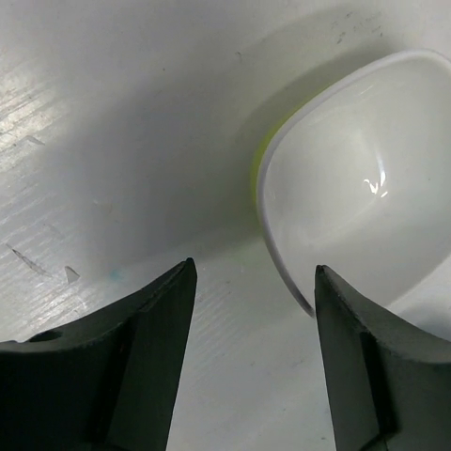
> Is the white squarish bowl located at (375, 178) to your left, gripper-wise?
no
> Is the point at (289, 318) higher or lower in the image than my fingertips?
In the image, the point at (289, 318) appears lower than the fingertips.
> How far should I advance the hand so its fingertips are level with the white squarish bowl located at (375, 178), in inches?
Around 2.5 inches forward.
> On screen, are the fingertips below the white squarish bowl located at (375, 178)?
Yes.
